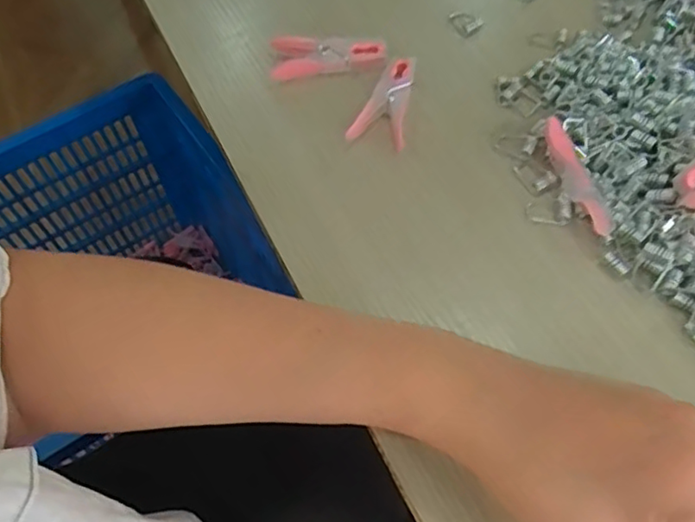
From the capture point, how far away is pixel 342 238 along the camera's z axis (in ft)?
1.105

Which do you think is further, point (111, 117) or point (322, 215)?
point (111, 117)

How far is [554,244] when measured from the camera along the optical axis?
1.095ft

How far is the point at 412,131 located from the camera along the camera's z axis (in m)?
0.370

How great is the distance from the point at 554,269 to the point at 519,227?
30mm

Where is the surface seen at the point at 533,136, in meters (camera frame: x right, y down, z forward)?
(0.111, -0.074, 0.365)

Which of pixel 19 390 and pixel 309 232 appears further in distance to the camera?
pixel 309 232

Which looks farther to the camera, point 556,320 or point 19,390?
point 556,320

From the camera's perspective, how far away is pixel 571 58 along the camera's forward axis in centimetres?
39.1

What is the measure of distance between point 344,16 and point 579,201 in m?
0.238

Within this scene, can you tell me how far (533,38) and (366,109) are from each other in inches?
5.40

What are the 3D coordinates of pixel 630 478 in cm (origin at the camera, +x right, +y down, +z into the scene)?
(9.4, 7.2, 20.6)

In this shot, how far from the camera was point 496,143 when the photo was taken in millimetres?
364

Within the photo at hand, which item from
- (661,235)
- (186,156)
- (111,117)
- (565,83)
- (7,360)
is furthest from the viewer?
(186,156)

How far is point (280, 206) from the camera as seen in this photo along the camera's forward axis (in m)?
0.346

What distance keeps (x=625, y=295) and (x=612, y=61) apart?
0.515 ft

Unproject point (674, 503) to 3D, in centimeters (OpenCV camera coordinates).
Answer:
(10.6, 7.9, 20.1)

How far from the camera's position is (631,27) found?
418mm

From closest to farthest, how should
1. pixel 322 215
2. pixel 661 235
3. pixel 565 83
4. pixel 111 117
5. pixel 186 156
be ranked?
pixel 661 235 → pixel 322 215 → pixel 565 83 → pixel 111 117 → pixel 186 156

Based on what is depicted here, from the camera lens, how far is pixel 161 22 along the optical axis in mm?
414

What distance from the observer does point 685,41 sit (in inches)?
15.40

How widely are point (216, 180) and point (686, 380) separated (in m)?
0.902

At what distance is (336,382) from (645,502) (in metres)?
0.112
